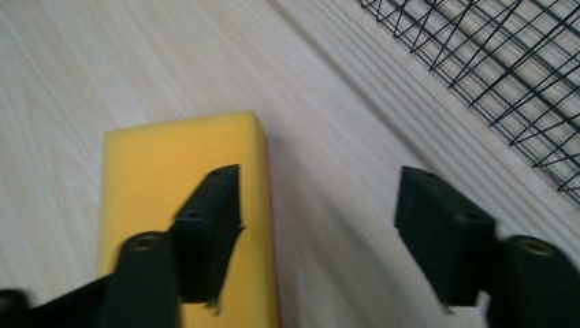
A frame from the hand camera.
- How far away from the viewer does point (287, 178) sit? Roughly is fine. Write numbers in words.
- One hundred fifty millimetres
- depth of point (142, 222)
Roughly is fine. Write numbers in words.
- One hundred twenty-three millimetres
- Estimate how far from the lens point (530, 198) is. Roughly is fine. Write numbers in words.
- One hundred thirty-three millimetres
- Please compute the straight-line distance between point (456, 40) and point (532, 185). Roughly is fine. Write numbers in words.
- Eighty-one millimetres
